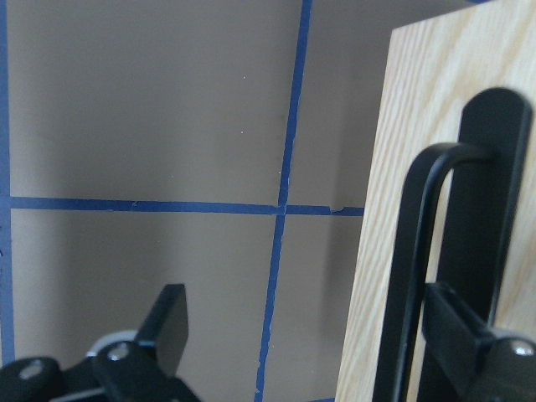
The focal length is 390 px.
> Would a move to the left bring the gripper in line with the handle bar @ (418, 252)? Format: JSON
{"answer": false}
